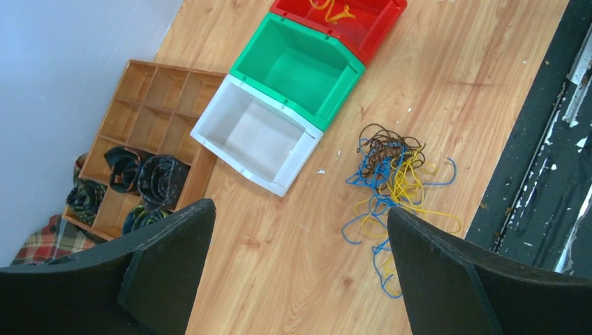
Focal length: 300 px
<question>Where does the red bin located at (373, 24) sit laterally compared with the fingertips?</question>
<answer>10.3 cm to the right</answer>
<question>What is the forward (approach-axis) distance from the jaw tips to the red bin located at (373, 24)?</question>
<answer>approximately 38.6 cm</answer>
